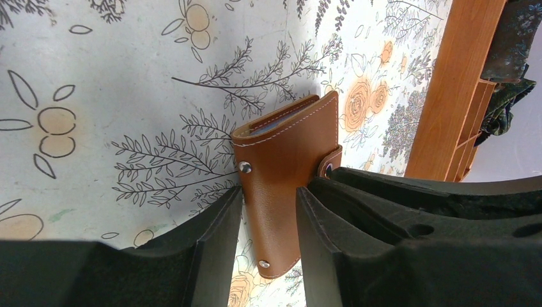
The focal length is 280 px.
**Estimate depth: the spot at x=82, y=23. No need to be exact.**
8 centimeters.

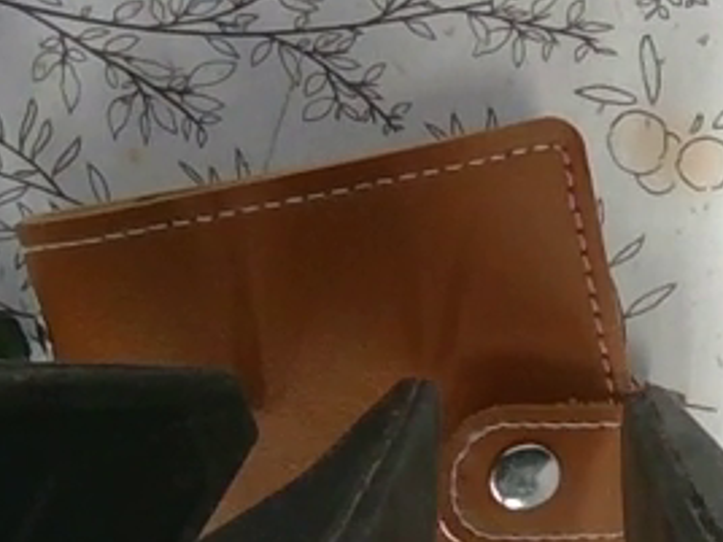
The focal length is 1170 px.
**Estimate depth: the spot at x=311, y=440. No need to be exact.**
16 centimeters.

